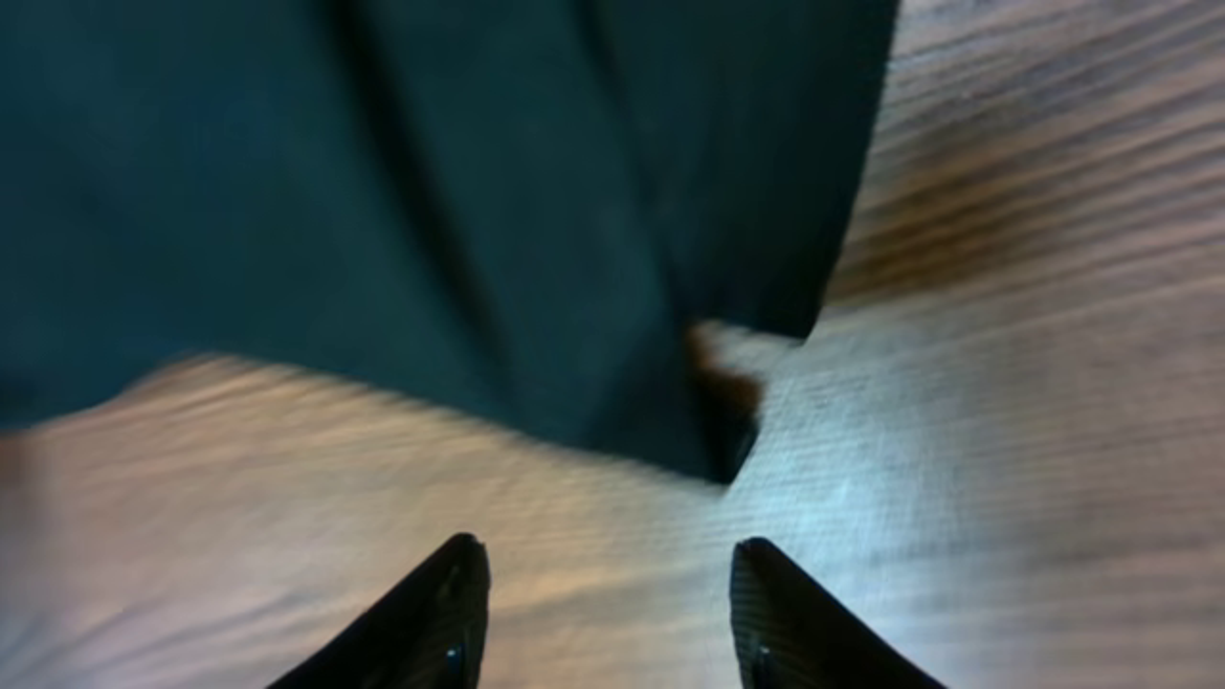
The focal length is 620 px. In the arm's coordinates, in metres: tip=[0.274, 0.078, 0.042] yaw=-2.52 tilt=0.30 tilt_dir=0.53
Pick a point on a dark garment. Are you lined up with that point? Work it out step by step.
Dark garment: pixel (431, 198)
Where the gripper would land: (676, 407)
Offset right in the image ≈ -0.058 m
Offset up in the image ≈ 0.045 m
Image right, in the arm's axes = (cos(yaw), sin(yaw)) = (cos(-2.52), sin(-2.52)) = (-0.813, -0.582)
Image up, in the arm's axes = (-sin(yaw), cos(yaw)) = (0.582, -0.813)
Move = offset right × image right + offset up × image up = -0.058 × (-0.813, -0.582) + 0.045 × (0.582, -0.813) = (0.073, -0.003) m
Target = tip + move = (0.274, 0.078) + (0.073, -0.003) = (0.347, 0.075) m
Distance to move = √(0.073² + (-0.003)²) = 0.073 m
Lined up (within 0.02 m)? 0.073 ≥ 0.02, so no
